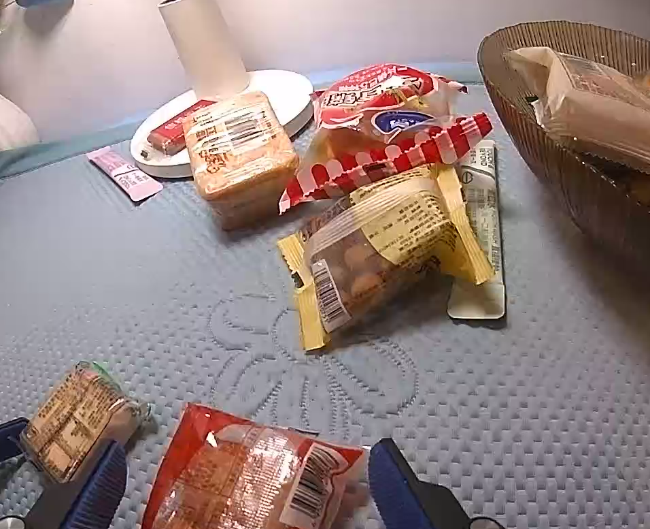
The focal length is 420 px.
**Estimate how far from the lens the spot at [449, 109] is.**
20.9cm from the camera.

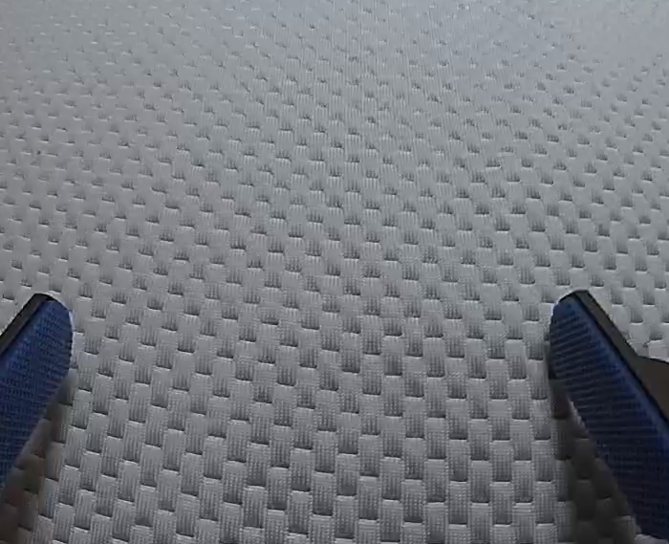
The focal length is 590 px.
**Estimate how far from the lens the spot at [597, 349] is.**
9.6cm from the camera.

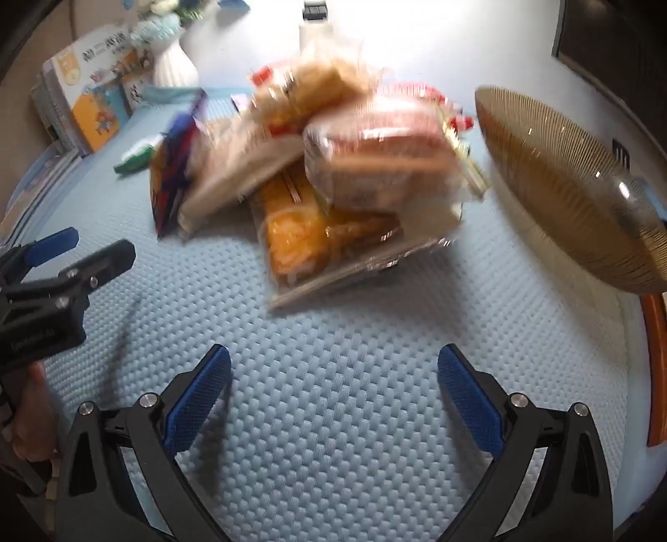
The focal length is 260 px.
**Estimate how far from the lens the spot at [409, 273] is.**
14.2cm from the camera.

